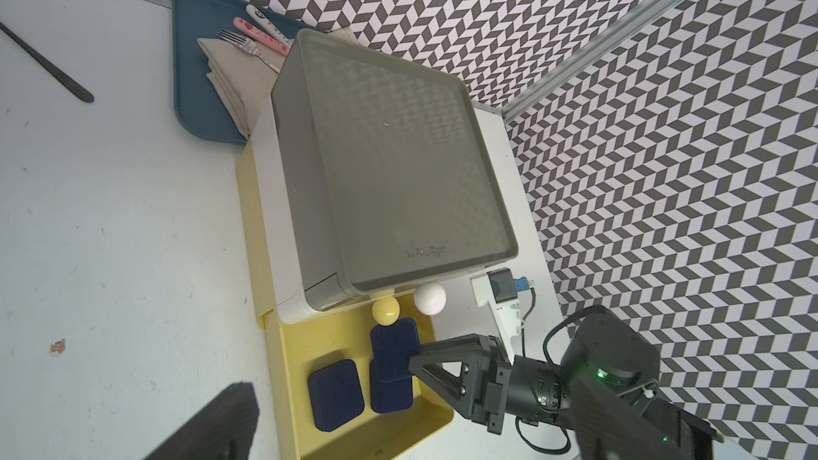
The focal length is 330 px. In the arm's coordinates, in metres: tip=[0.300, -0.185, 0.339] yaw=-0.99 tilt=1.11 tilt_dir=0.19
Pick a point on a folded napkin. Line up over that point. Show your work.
Folded napkin: at (232, 82)
Spot straight below the gripper: (198, 398)
Gap right in the image ≈ -0.051 m (measured parallel to the ground, though from here the point appears right of the landing spot)
Gap up in the image ≈ 0.325 m
Image right, in the arm's axes = (cos(yaw), sin(yaw)) = (cos(-0.99), sin(-0.99)) = (0.549, -0.836)
Image up, in the arm's axes = (-sin(yaw), cos(yaw)) = (0.836, 0.549)
Move = gap right * image right + gap up * image up = -0.051 * (0.549, -0.836) + 0.325 * (0.836, 0.549) = (0.244, 0.221) m
Goal = tip + move = (0.300, -0.185) + (0.244, 0.221) = (0.544, 0.036) m
Distance to move = sqrt(0.244^2 + 0.221^2) = 0.329 m
Lined up already (within 0.02 m)? 0.329 >= 0.02, so no
